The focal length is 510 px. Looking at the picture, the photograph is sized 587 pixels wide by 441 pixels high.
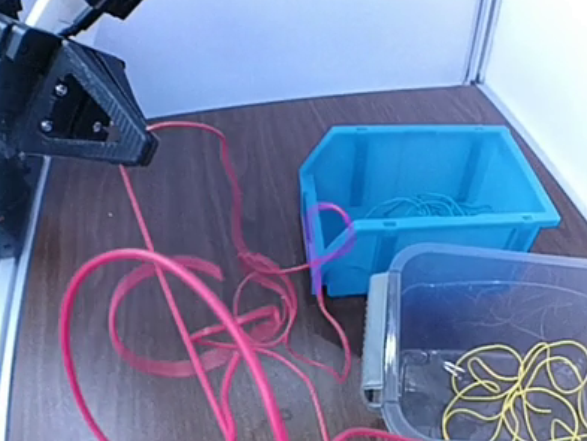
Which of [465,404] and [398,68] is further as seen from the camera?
[398,68]

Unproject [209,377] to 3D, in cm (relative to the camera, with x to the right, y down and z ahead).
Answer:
(-7.6, 14.2, 44.2)

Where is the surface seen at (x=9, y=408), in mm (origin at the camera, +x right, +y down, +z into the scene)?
(-271, 178, 409)

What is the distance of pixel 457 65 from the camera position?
0.833 m

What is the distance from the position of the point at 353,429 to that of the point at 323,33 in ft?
1.905

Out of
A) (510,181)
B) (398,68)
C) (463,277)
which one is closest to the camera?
(463,277)

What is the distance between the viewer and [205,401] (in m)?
0.426

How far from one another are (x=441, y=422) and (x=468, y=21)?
0.651m

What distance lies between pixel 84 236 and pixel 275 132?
0.296 meters

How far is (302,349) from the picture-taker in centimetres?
46.6

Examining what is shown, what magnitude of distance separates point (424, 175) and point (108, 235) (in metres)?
0.370

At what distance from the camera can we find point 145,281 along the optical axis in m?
0.519

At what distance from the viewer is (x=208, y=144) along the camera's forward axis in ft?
2.235

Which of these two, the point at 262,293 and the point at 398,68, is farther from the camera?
the point at 398,68

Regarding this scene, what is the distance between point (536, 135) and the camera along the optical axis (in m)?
0.723

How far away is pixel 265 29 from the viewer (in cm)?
72.5

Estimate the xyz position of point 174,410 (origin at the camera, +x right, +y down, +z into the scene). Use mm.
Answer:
(-106, 167, 419)

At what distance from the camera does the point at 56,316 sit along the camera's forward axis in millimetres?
486

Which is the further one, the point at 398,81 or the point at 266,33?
the point at 398,81

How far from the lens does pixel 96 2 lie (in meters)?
0.238

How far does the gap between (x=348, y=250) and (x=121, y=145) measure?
0.251 metres

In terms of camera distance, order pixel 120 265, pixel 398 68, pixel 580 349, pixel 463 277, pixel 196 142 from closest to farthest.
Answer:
pixel 463 277, pixel 580 349, pixel 120 265, pixel 196 142, pixel 398 68

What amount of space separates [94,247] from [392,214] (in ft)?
1.136
